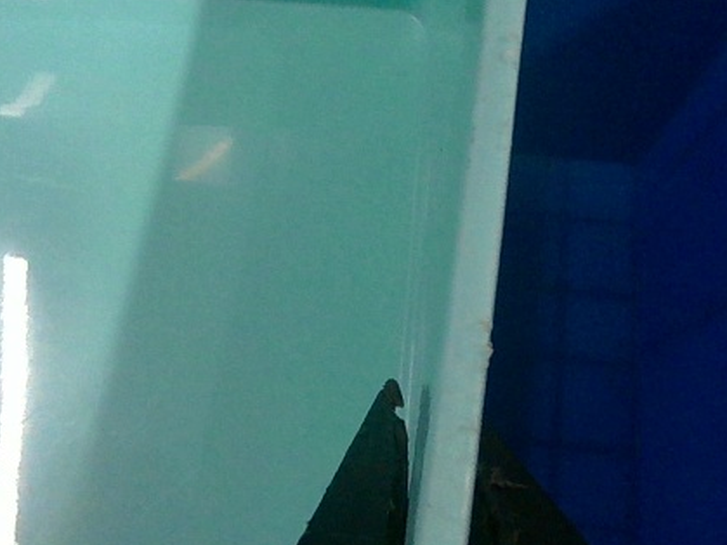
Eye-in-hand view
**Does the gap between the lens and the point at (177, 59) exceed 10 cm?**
yes

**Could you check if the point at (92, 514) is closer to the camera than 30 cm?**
yes

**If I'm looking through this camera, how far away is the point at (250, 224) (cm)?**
roughly 16.0 cm

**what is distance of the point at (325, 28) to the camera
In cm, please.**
roughly 16.7 cm

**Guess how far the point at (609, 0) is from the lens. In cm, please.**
roughly 18.9 cm

